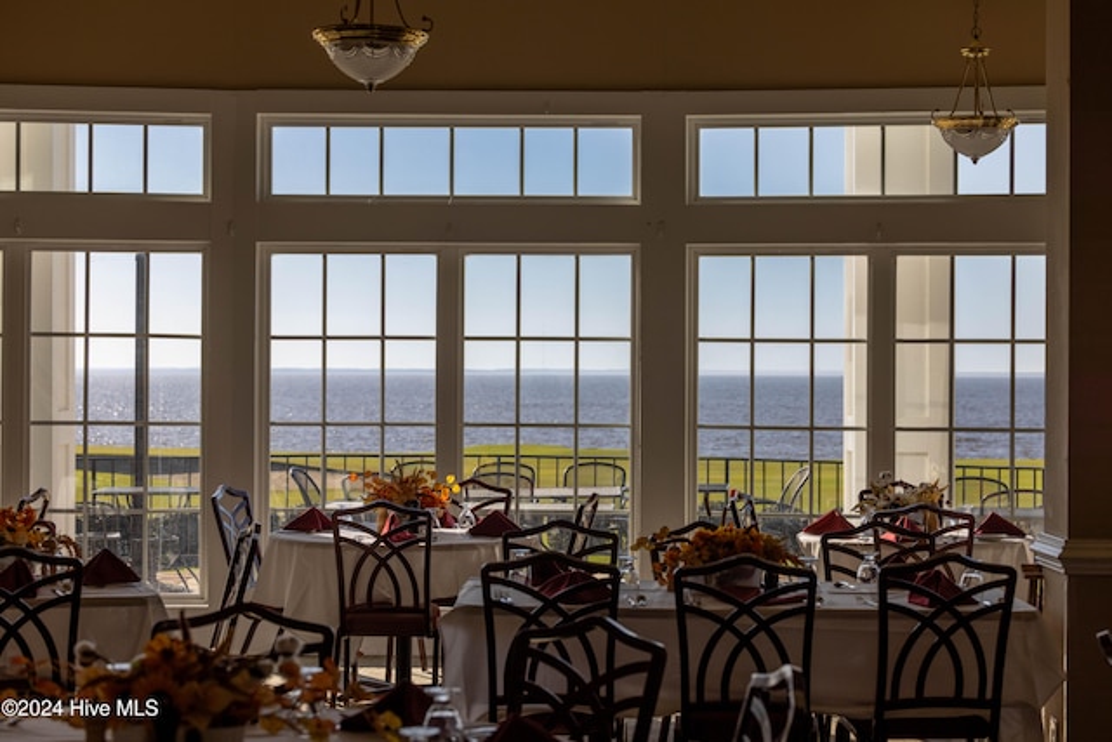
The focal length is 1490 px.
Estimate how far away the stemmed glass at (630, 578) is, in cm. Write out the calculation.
Edges: (628, 555), (634, 606)
True size ≈ 21.3 cm
Apparent size = √((634 - 628)² + (606 - 555)²) = 51 px
Distance from the camera = focal length × true size / apparent size = 1490 × 21.3 / 51 = 622.3 cm
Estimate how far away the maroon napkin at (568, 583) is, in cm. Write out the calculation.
Edges: (538, 589), (610, 589)
True size ≈ 25.9 cm
Apparent size = 610 - 538 = 72 px
Distance from the camera = focal length × true size / apparent size = 1490 × 25.9 / 72 = 536.0 cm
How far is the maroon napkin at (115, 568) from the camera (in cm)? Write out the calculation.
Edges: (82, 583), (140, 576)
True size ≈ 24.0 cm
Apparent size = √((140 - 82)² + (583 - 576)²) = 58 px
Distance from the camera = focal length × true size / apparent size = 1490 × 24.0 / 58 = 616.6 cm
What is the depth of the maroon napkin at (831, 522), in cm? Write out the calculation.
Edges: (801, 531), (850, 522)
True size ≈ 28.0 cm
Apparent size = √((850 - 801)² + (531 - 522)²) = 50 px
Distance from the camera = focal length × true size / apparent size = 1490 × 28.0 / 50 = 834.4 cm
